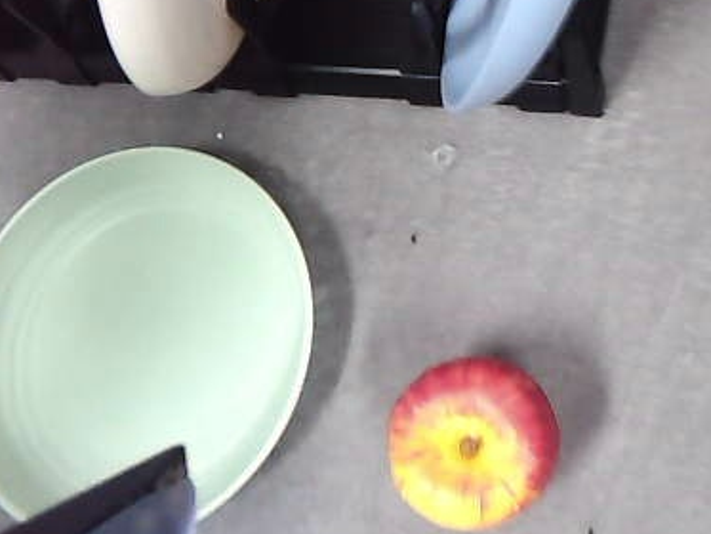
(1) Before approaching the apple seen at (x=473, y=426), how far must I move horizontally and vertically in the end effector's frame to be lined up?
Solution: left 4 mm, then down 93 mm
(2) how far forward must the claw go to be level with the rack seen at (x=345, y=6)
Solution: about 371 mm
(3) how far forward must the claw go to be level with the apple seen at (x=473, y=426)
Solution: about 180 mm
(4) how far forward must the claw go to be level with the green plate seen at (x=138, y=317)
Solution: about 305 mm
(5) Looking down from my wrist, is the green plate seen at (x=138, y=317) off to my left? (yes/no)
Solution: yes
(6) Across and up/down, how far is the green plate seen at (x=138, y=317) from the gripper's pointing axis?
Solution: left 182 mm, then down 98 mm
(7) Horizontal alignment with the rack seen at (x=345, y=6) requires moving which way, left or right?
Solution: left
